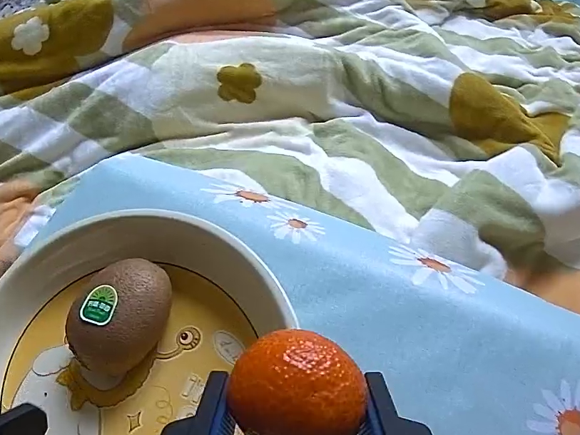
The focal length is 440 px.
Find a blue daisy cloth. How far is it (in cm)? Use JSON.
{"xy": [541, 360], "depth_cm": 20.6}
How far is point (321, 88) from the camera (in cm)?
55.7
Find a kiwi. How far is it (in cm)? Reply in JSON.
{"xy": [120, 324], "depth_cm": 19.3}
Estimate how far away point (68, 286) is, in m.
0.24
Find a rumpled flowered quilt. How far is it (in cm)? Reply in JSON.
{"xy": [327, 75], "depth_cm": 55.5}
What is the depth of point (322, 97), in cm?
55.9
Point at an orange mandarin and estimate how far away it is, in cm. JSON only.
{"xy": [297, 396], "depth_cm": 9.5}
